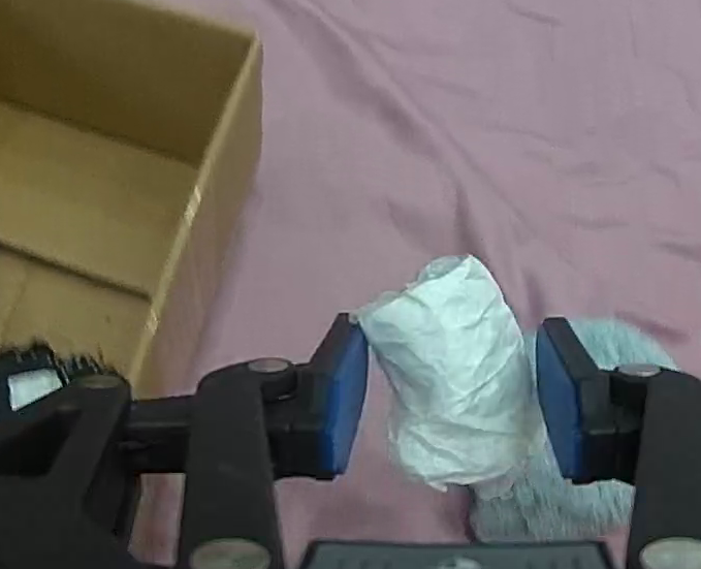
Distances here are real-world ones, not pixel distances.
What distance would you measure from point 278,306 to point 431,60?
176 mm

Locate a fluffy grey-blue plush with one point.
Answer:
(564, 494)

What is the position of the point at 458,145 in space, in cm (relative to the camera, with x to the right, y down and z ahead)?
(5.5, -7.0, 38.3)

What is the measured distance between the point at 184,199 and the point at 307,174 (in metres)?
0.061

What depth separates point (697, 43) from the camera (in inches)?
18.40

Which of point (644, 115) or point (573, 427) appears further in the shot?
point (644, 115)

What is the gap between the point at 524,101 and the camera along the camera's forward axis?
1.346 feet

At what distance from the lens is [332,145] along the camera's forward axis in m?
0.366

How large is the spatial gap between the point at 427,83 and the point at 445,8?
65 mm

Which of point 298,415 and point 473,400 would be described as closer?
point 298,415

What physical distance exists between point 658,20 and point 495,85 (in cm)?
15.6

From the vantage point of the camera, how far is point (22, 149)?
32.7 cm

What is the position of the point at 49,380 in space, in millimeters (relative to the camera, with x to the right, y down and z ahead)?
(-110, 38, 264)

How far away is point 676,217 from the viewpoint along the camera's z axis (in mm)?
391

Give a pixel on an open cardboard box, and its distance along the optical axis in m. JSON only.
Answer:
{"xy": [72, 83], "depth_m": 0.310}

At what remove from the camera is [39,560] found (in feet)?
0.209

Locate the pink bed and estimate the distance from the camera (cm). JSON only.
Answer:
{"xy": [465, 103], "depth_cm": 40.0}

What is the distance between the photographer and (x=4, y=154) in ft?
1.060

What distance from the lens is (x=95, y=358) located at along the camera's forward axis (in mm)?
297

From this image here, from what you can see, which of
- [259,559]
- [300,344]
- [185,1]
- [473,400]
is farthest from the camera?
[185,1]
